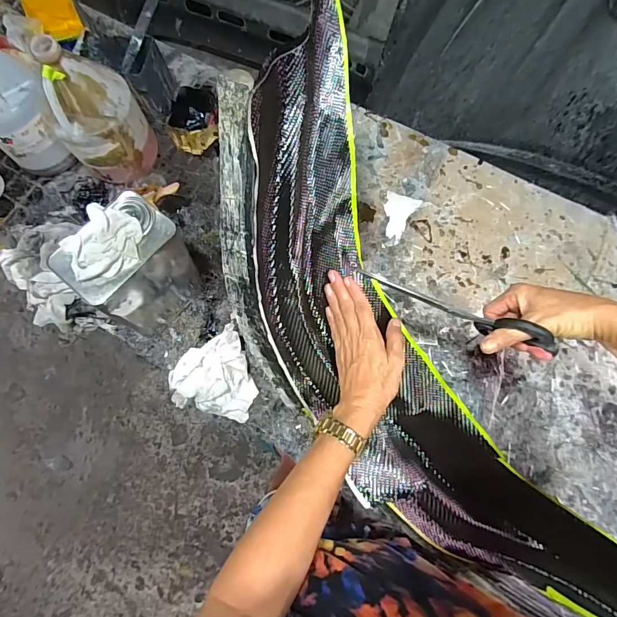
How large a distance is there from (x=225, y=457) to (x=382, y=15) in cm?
170.5

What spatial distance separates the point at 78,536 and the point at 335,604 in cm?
142.2

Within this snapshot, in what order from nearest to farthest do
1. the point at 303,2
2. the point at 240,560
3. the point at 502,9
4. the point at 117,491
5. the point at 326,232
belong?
1. the point at 240,560
2. the point at 326,232
3. the point at 502,9
4. the point at 117,491
5. the point at 303,2

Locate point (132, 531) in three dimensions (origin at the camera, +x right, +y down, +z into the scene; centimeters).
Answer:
(-61.6, 76.8, 138.1)

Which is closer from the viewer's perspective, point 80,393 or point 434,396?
point 434,396

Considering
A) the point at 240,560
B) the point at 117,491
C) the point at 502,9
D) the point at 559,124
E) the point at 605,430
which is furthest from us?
the point at 117,491

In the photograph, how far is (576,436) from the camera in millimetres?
673

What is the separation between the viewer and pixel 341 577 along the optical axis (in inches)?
15.40

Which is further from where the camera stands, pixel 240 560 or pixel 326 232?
pixel 326 232

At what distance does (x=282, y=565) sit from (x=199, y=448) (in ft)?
3.76

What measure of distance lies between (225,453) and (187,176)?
996mm

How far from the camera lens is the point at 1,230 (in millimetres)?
799

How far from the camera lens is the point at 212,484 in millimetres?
1390

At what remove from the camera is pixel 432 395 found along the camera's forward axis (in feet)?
1.70

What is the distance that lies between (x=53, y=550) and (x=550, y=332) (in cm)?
170.1

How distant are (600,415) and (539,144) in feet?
3.24

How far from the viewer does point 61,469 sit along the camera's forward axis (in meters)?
1.43

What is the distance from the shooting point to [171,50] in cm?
87.7

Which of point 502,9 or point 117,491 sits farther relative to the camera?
point 117,491

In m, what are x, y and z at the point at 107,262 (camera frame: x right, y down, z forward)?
(-0.270, -0.063, 0.505)

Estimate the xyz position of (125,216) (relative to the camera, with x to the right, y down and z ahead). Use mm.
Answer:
(-260, -131, 532)

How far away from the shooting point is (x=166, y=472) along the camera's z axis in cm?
140.7

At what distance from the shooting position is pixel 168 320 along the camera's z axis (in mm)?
736
